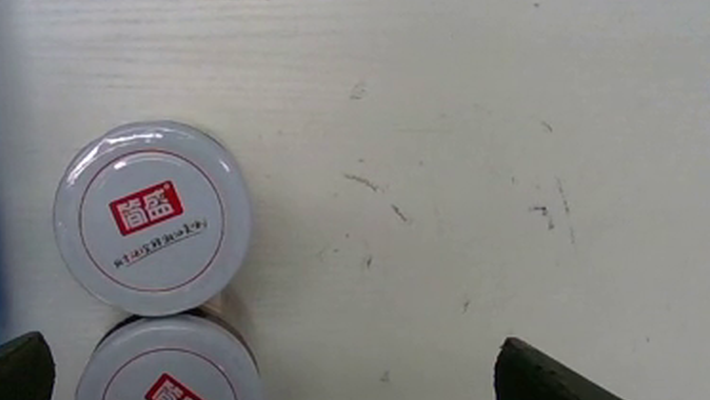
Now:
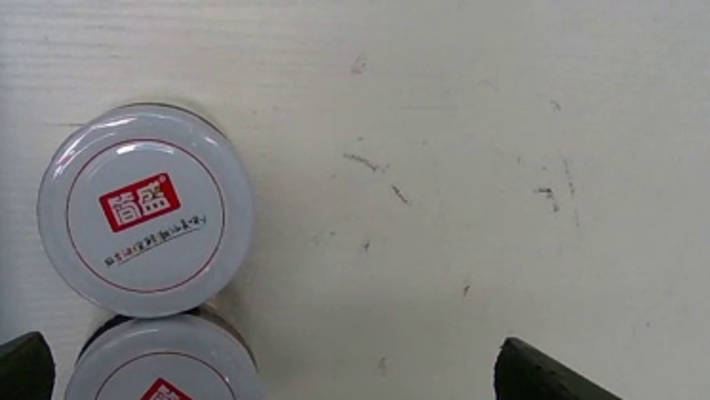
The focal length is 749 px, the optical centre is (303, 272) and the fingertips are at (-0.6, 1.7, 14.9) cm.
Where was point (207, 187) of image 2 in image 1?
[208, 194]
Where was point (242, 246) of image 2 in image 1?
[241, 249]
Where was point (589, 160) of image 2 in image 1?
[582, 180]
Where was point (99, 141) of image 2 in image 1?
[110, 152]
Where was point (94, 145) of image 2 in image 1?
[104, 156]
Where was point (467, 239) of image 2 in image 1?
[465, 255]
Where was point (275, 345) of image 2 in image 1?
[281, 359]
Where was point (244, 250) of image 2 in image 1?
[243, 253]
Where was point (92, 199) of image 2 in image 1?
[102, 205]
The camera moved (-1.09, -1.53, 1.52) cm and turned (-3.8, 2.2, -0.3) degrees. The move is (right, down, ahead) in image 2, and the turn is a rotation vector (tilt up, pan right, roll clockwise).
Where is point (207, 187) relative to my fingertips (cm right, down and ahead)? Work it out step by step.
In image 1: (208, 194)
Lens distortion: small
Without the rotation = (208, 194) rotated by (3.8, -2.2, 0.3) degrees = (178, 142)
Disparity in y = 142 − 187 = -45 px
Pixels from centre = 142 − 272 = -130 px
Depth = (focal length × move down − pixels from centre × move ahead) ÷ disparity = (749 × (-1.53) − (-130) × 1.52) ÷ (-45) = (-1145.97 − (-197.6)) ÷ (-45) = -948.37 ÷ (-45) = 21.1 cm
Right of the camera = (x − centre x) × depth ÷ focal length = (207 − 303) × 21.1 ÷ 749 = -2.7 cm
Down from the camera = (y − centre y) × depth ÷ focal length = (187 − 272) × 21.1 ÷ 749 = -2.4 cm
Offset = (right, down, depth) − fingertips = (-2.7, -2.4, 21.1) − (-0.6, 1.7, 14.9) = (-2.1, -4.1, 6.2) cm
Is that point where the fingertips would close? no
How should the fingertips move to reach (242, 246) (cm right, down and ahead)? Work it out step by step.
In image 1: (241, 249)
Lens distortion: small
Without the rotation = (241, 249) rotated by (3.8, -2.2, 0.3) degrees = (212, 199)
Disparity in y = 199 − 246 = -47 px
Pixels from centre = 199 − 272 = -73 px
Depth = (focal length × move down − pixels from centre × move ahead) ÷ disparity = (749 × (-1.53) − (-73) × 1.52) ÷ (-47) = (-1145.97 − (-110.96)) ÷ (-47) = -1035.01 ÷ (-47) = 22.0 cm
Right of the camera = (x − centre x) × depth ÷ focal length = (242 − 303) × 22.0 ÷ 749 = -1.8 cm
Down from the camera = (y − centre y) × depth ÷ focal length = (246 − 272) × 22.0 ÷ 749 = -0.8 cm
Offset = (right, down, depth) − fingertips = (-1.8, -0.8, 22.0) − (-0.6, 1.7, 14.9) = (-1.2, -2.5, 7.1) cm
Is that point where the fingertips would close? no
